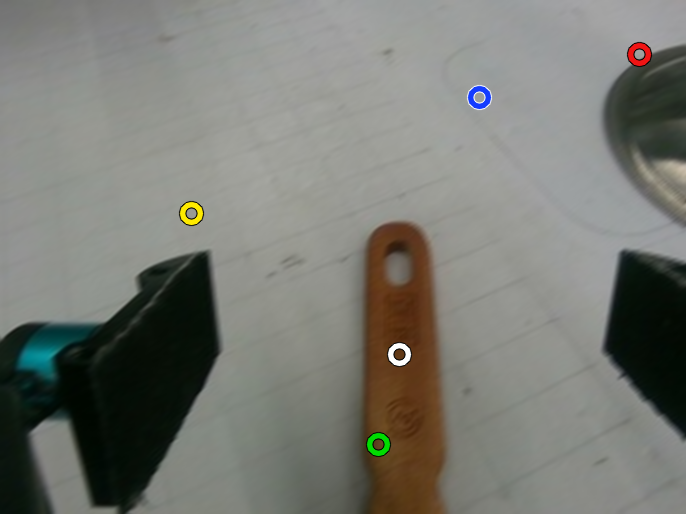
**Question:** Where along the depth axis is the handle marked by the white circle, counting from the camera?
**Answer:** roughly 6.1 inches

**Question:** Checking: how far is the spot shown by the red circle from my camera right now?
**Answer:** roughly 9.7 inches

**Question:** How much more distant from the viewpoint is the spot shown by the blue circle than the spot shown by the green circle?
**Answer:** roughly 3.8 inches

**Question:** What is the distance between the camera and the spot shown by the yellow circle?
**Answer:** roughly 8.2 inches

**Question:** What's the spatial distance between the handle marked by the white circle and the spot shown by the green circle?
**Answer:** roughly 1.2 inches

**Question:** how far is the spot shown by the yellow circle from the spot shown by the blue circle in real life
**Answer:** roughly 6.0 inches

